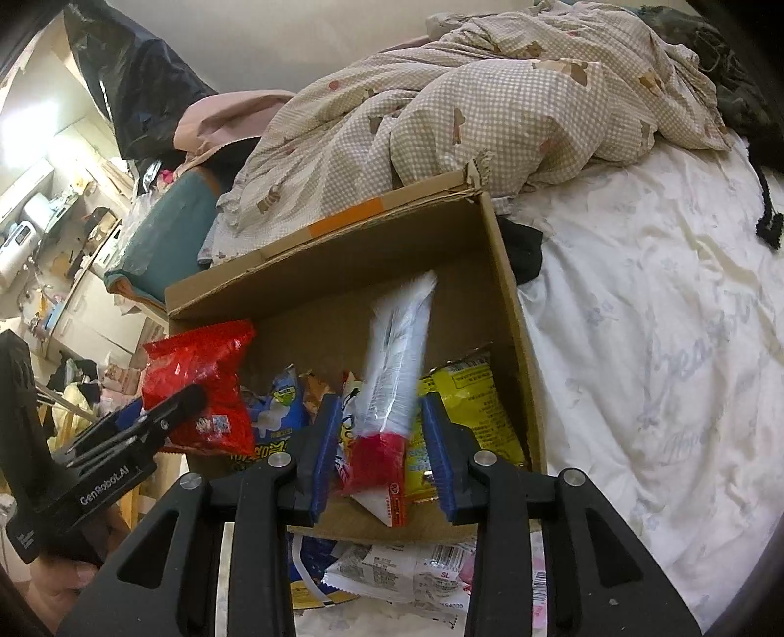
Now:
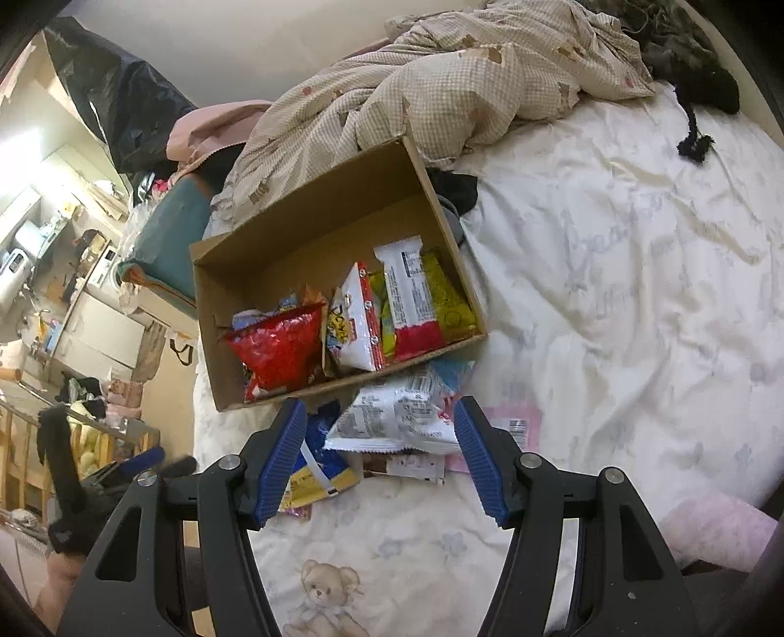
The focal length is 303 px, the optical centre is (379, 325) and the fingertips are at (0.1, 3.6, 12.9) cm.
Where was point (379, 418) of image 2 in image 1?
[392, 581]
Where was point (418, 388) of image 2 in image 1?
[445, 563]
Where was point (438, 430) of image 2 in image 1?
[459, 603]
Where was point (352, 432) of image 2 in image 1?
[357, 578]
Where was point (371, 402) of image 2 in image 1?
[386, 566]
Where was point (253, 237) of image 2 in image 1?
[249, 290]
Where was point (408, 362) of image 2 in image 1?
[437, 528]
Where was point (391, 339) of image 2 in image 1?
[417, 478]
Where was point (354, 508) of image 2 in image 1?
[351, 617]
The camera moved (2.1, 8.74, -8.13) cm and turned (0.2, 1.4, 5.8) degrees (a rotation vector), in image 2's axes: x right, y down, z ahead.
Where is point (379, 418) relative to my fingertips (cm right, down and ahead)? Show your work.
In image 1: (392, 581)
Lens distortion: too large to triangulate
Depth by eye: about 21.7 cm
Right of the camera: about -0.1 cm
Down from the camera: about 6.9 cm
From the fingertips = (right, down, depth) - fingertips = (-0.1, 6.9, 21.7) - (0.1, 3.6, 12.9) = (-0.2, 3.3, 8.8) cm
Between the fingers? no
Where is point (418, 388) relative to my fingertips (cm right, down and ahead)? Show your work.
In image 1: (445, 563)
Lens distortion: too large to triangulate
Depth by eye: about 21.3 cm
Right of the camera = (x - centre x) * depth / focal length = (418 - 379) * 21.3 / 303 = 2.7 cm
Down from the camera = (y - centre y) * depth / focal length = (388 - 325) * 21.3 / 303 = 4.4 cm
From the fingertips = (right, down, depth) - fingertips = (2.7, 4.4, 21.3) - (0.1, 3.6, 12.9) = (2.6, 0.8, 8.4) cm
Between the fingers? no
